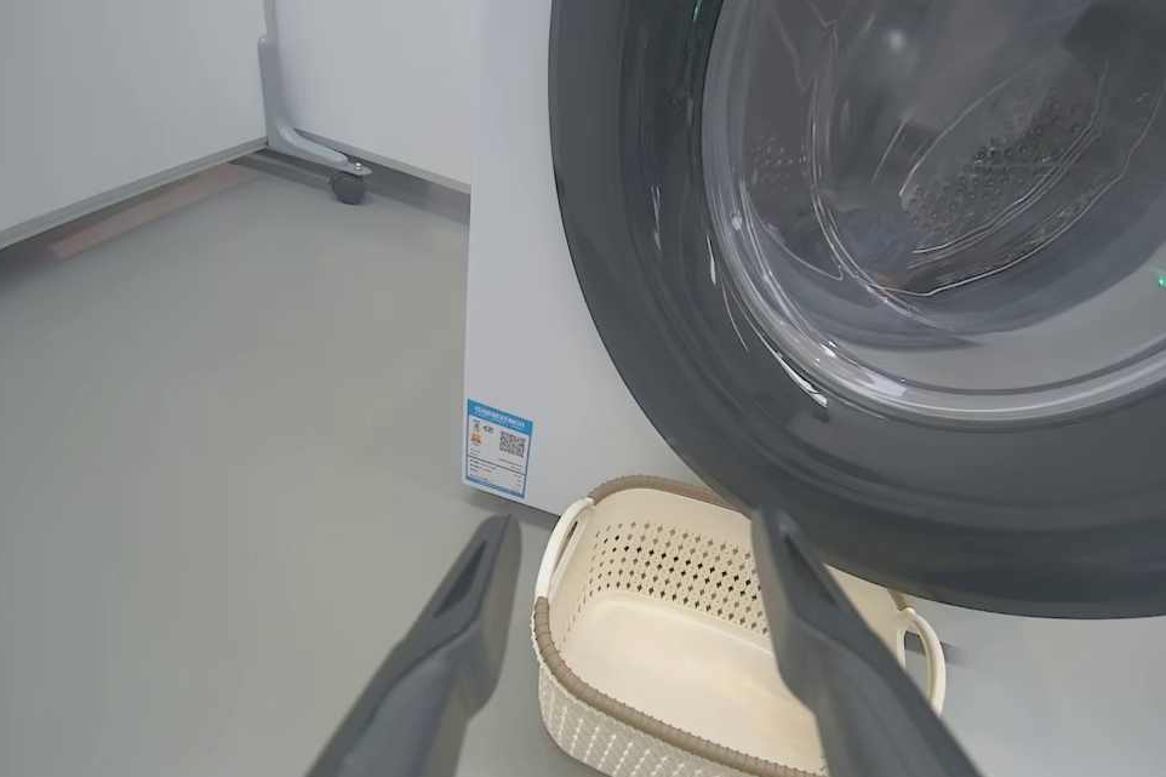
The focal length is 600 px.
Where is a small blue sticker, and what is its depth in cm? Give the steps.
Pixel: (497, 450)
Edge pixels: (465, 448), (529, 453)
Size in the image = √((529 − 465)² + (453 − 448)²) = 64 px
True size ≈ 6.0 cm
Depth = focal length × true size ÷ size in the image = 600 × 6.0 ÷ 64 = 56.2 cm
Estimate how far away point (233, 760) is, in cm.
38.4
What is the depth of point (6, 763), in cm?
35.2
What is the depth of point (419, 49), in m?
0.750
